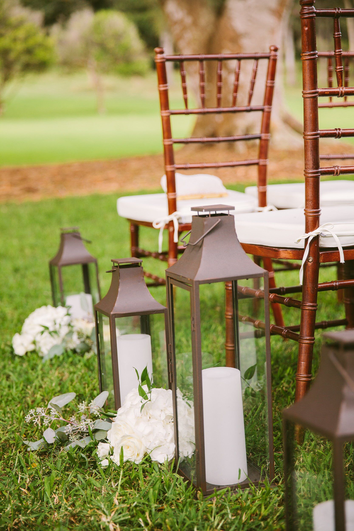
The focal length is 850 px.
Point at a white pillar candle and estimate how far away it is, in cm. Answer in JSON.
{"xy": [224, 426], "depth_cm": 176.3}
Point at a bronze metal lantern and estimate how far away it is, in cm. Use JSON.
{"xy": [200, 358], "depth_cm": 170.3}
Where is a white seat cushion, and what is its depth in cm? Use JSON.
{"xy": [160, 207], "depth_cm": 256.7}
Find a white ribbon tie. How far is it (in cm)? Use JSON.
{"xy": [313, 235], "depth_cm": 185.7}
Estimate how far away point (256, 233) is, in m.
1.980
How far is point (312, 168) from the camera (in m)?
1.859
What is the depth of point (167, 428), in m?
1.867
